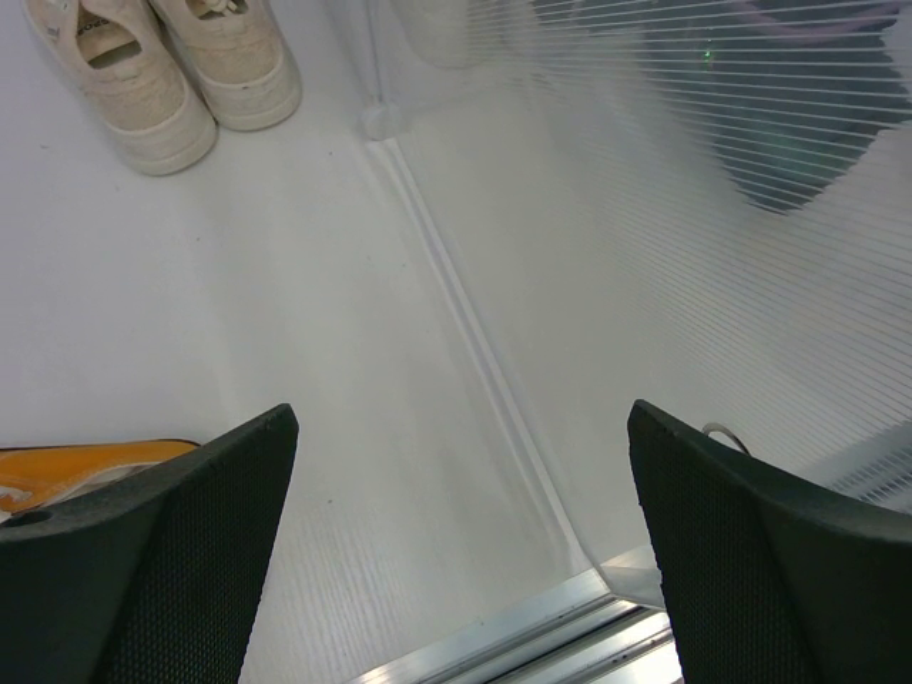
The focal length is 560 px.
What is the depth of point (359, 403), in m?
0.41
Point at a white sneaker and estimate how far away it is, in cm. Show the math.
Pixel: (106, 42)
Edges: (88, 96), (161, 45)
Span in pixels = √((161 - 88)² + (96 - 45)²) = 89 px
Physical span ≈ 6.8 cm
Depth = focal length · physical span / span in pixels = 560 · 6.8 / 89 = 42.8 cm
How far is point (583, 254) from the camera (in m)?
0.45
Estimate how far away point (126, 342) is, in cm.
41.4
